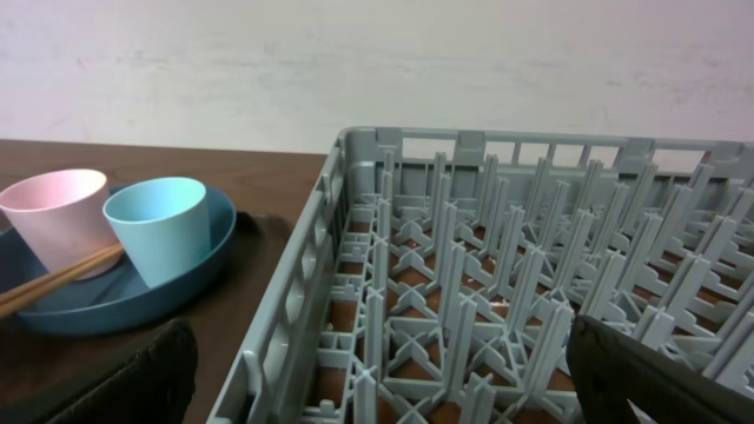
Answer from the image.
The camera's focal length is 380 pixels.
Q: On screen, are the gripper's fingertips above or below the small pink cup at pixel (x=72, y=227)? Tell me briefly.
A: The gripper's fingertips appear below the small pink cup at pixel (x=72, y=227) in the 2D image.
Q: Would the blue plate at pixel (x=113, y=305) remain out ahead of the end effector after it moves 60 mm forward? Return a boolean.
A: true
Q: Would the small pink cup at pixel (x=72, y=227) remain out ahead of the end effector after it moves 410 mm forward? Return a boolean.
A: false
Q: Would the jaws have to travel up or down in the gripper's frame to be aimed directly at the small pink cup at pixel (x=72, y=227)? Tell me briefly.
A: Go down.
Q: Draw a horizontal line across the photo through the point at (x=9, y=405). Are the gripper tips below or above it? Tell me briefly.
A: The gripper tips appear above the point at (x=9, y=405) in the photo.
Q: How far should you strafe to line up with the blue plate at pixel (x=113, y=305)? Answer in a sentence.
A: To line the gripper up with the blue plate at pixel (x=113, y=305), it needs to move 185 mm to the left.
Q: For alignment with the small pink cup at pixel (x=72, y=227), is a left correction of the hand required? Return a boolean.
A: true
